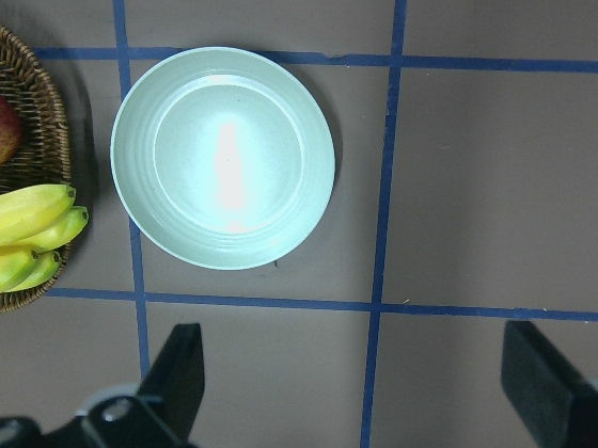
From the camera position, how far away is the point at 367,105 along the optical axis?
0.439 meters

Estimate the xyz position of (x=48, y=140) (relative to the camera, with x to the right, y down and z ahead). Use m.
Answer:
(-0.224, -0.075, 0.452)

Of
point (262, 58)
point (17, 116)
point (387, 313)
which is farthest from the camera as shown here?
point (387, 313)

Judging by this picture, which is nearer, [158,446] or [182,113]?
[158,446]

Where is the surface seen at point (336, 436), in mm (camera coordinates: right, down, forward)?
(42, 235, 555)

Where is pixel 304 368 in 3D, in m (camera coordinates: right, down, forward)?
(0.006, 0.152, 0.530)

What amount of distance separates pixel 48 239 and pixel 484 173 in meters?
0.382

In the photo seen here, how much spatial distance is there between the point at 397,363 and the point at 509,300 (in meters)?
0.130

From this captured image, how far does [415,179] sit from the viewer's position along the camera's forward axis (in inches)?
18.00

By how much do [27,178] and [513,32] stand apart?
17.88 inches

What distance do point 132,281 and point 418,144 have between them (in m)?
0.310

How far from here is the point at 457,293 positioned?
1.610 ft

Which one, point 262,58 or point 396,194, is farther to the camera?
point 396,194

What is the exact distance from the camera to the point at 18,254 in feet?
1.359

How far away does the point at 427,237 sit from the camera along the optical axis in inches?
18.67

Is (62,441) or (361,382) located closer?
(62,441)

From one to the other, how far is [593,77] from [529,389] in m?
0.390

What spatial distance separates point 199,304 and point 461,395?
292 millimetres

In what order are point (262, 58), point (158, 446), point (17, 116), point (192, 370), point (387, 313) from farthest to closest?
point (387, 313)
point (17, 116)
point (262, 58)
point (192, 370)
point (158, 446)

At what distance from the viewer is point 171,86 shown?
0.432 m

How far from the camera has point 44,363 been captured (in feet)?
1.803

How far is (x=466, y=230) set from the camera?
469 mm

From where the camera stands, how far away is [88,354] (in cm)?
54.2
